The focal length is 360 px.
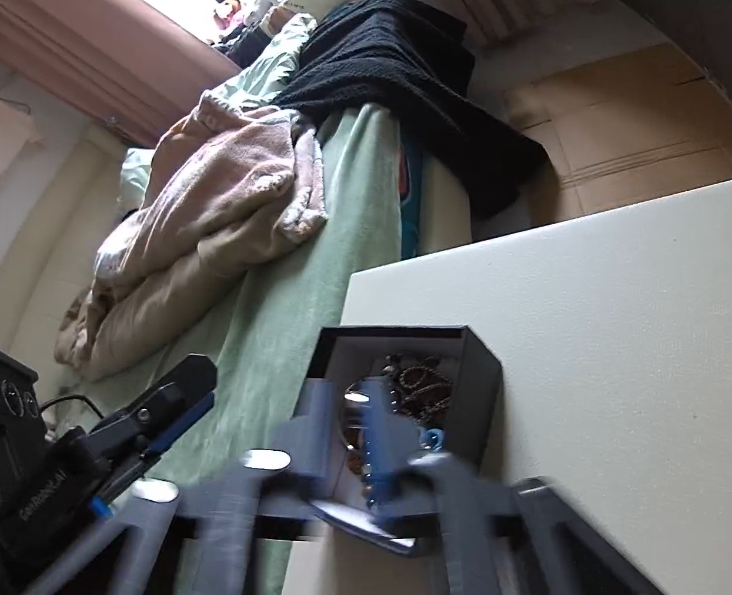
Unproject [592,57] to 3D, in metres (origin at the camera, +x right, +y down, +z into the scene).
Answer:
(0.738, -0.753, 0.798)

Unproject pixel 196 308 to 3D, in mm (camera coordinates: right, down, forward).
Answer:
(-246, 16, 488)

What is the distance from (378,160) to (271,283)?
0.219m

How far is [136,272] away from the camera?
566 mm

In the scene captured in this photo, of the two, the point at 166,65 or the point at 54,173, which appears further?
the point at 54,173

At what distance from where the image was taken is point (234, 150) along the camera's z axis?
46.5 cm

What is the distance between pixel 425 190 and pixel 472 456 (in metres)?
0.502

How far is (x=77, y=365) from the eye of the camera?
3.438 ft

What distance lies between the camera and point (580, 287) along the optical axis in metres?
0.194

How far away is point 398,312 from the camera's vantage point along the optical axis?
27.9 cm

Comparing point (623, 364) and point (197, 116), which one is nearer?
point (623, 364)

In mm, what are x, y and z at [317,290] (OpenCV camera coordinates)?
(-49, -7, 367)

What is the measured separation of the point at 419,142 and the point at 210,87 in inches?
56.97

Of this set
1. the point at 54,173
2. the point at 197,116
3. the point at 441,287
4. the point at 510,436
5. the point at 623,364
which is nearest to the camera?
the point at 623,364

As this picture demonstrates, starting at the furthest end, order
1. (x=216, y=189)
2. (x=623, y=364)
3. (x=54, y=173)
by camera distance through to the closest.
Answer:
(x=54, y=173) → (x=216, y=189) → (x=623, y=364)

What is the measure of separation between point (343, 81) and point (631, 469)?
62.7 centimetres

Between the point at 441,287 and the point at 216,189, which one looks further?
the point at 216,189

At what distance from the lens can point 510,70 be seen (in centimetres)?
102.2

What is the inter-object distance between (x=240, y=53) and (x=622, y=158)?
5.351 ft

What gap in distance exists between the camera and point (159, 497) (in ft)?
0.213

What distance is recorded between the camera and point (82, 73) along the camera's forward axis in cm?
126.0

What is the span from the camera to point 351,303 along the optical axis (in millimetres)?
316

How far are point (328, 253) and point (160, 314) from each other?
1.015ft
